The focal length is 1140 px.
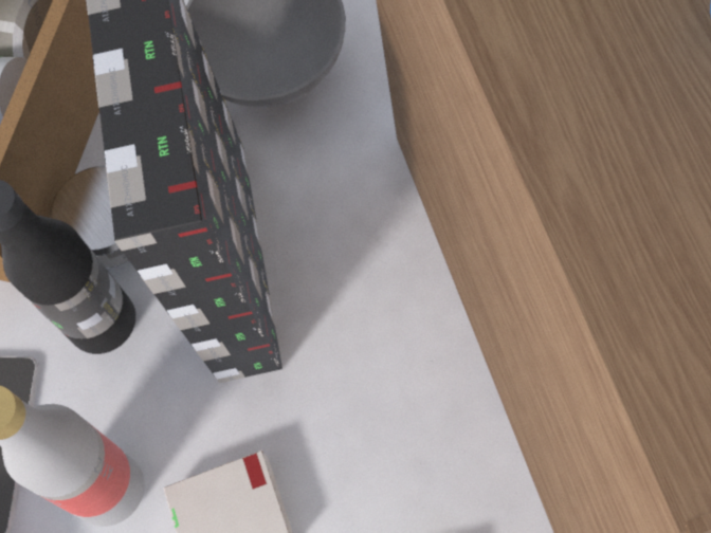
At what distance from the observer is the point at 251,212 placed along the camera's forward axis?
955 millimetres

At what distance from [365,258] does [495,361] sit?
0.548 ft

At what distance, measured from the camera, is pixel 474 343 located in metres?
0.922

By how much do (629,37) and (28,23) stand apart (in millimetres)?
629

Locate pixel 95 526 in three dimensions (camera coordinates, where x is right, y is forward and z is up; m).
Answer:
(-0.203, 0.897, -0.203)

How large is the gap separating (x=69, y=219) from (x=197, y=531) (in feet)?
0.948

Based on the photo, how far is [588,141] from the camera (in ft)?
1.712

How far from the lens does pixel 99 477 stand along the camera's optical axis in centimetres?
80.9

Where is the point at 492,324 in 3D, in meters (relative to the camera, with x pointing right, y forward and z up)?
(0.095, 0.793, -0.040)

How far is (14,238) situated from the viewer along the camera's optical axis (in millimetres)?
776

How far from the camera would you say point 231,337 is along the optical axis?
0.845 meters

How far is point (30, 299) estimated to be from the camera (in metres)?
0.847

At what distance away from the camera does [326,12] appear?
3.368 feet

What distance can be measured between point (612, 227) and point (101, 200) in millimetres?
571

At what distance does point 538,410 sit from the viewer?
72.0 centimetres

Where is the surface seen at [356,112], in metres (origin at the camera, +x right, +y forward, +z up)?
(0.000, 1.017, 0.137)
